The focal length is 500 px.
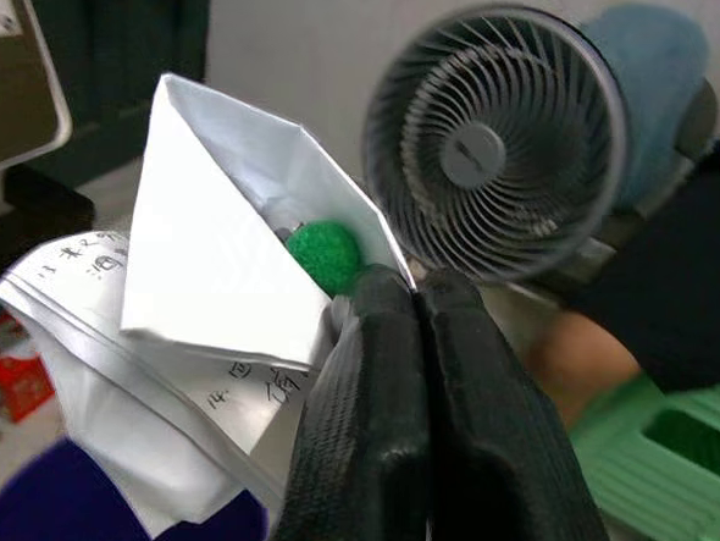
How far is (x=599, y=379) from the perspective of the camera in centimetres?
61.1

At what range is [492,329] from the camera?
0.235ft

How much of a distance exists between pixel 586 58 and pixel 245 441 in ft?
1.440

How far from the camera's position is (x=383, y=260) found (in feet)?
0.361

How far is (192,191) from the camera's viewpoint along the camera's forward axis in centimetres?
9.9

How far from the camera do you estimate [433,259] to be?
52.2 centimetres

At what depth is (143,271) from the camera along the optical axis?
0.271 ft

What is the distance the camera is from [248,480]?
0.097 meters

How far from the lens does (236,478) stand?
99mm

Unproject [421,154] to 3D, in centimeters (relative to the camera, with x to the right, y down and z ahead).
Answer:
(6.4, -12.0, 51.1)

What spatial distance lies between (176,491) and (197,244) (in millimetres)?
48

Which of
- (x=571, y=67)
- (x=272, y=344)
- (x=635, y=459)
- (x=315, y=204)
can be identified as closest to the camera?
(x=272, y=344)

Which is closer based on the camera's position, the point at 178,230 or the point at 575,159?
the point at 178,230

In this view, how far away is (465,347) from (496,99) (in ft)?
1.441

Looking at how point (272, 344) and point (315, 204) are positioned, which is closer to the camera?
point (272, 344)

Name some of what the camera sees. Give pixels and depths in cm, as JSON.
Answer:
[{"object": "folded white paper scrap", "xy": [221, 287], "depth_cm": 9.1}, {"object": "small green ball", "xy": [326, 254], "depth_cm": 11.0}]

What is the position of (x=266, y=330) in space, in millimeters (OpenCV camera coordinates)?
(-17, 11, 92)

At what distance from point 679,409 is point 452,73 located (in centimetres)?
63.7
